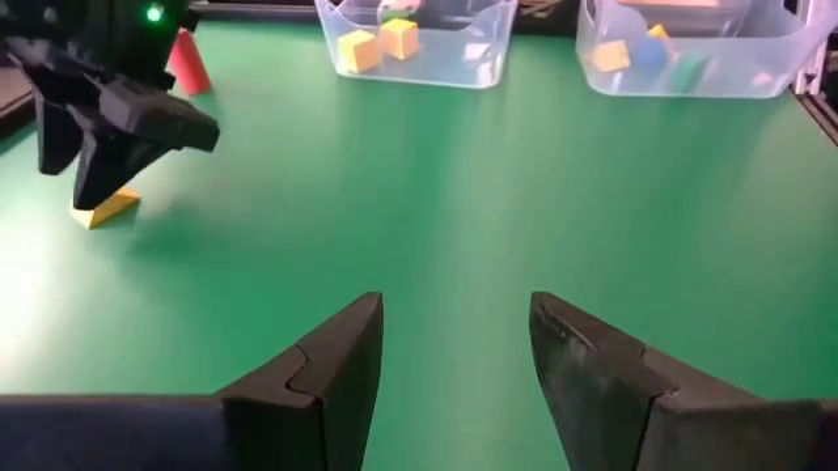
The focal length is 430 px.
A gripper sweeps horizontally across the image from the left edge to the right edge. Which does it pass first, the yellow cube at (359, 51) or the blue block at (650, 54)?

the yellow cube

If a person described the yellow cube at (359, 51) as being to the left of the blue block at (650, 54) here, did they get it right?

yes

